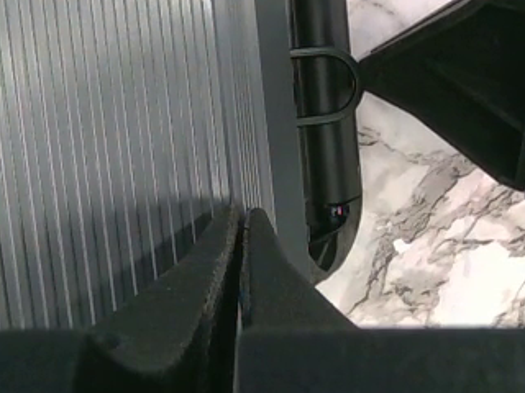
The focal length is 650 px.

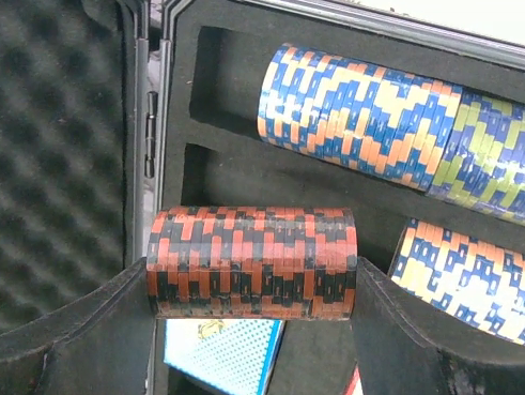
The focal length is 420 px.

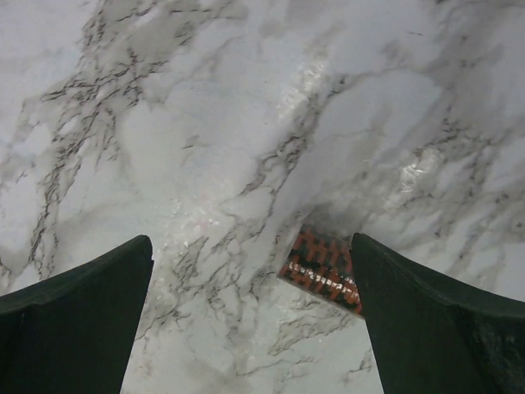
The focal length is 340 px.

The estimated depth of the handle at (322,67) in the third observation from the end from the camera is 23.8 cm.
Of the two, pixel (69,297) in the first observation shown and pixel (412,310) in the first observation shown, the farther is pixel (412,310) in the first observation shown.
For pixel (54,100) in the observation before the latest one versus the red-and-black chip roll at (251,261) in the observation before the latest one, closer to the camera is the red-and-black chip roll at (251,261) in the observation before the latest one.
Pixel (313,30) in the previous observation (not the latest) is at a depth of 15.4 cm.
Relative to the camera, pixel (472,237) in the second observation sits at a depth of 16.0 cm.
